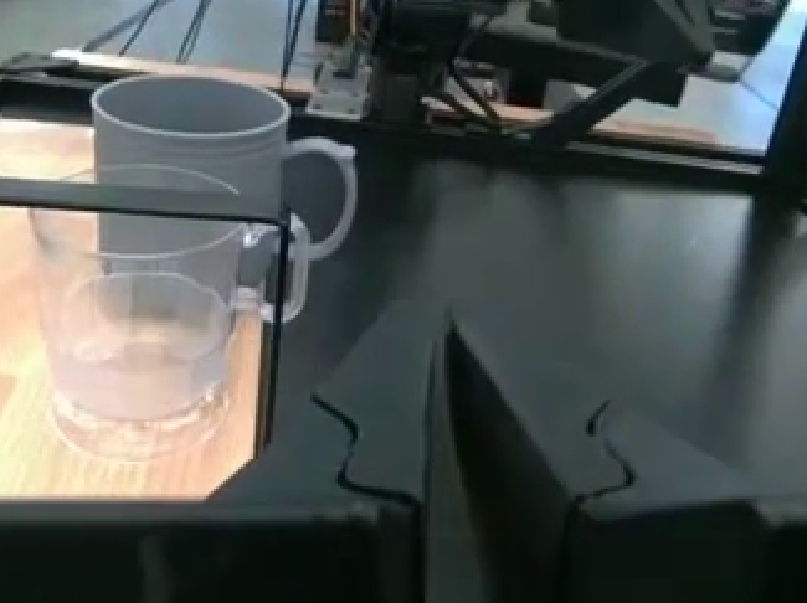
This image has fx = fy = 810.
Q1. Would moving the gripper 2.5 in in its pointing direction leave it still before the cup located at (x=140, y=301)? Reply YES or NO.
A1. YES.

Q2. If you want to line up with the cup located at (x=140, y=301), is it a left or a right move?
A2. Left.

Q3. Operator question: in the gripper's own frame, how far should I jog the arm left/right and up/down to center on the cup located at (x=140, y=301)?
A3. Left by 3.3 in, down by 2.6 in.

